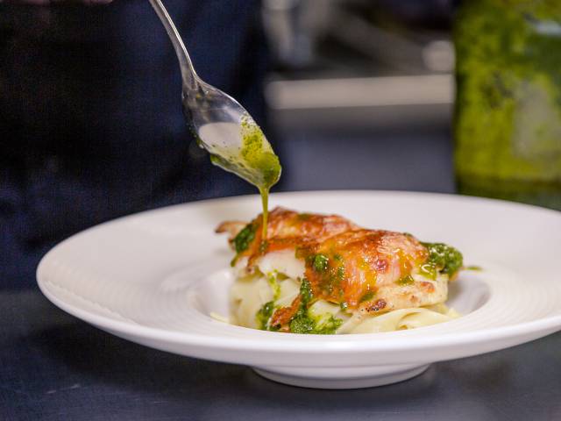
Check the length of the plate base.
(1) 6.0 inches
(2) 2.1 inches
(3) 3.5 inches
=> (3) 3.5 inches
